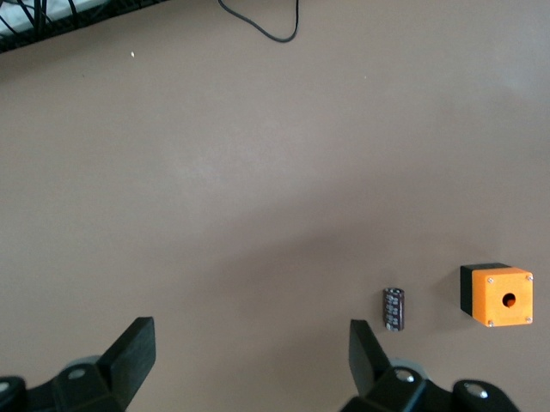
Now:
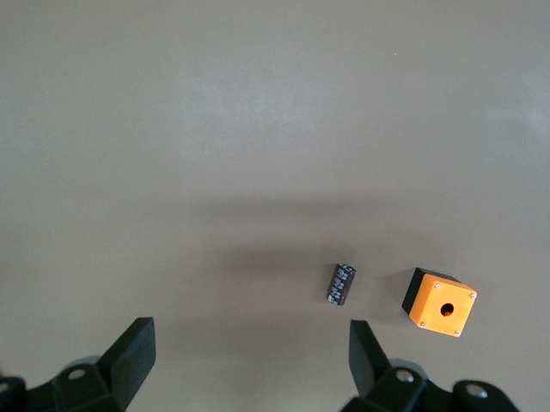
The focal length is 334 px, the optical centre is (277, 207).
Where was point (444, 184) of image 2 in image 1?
[457, 178]
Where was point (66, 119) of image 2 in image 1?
[83, 243]
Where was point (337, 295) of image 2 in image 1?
[395, 322]
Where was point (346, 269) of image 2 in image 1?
[394, 292]
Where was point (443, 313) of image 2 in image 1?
[507, 304]
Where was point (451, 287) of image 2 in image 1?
[504, 277]
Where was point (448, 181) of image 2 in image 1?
[459, 174]
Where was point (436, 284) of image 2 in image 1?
[489, 278]
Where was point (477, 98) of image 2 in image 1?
[456, 88]
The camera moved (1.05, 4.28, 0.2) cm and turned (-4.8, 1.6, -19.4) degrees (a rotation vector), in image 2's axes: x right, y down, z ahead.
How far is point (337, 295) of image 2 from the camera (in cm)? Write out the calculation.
In image 1: (395, 322)
Lens distortion: small
Corrected for the turn = (395, 322) rotated by (4.8, -1.6, 19.4) degrees = (343, 321)
Parallax in y = 321 - 295 = 26 px
Pixels from centre = 321 - 207 = 114 px
Depth = (focal length * move down - pixels from centre * move ahead) / parallax = (334 * 4.28 - 114 * 0.2) / 26 = (1429.52 - 22.8) / 26 = 1406.72 / 26 = 54.1 cm
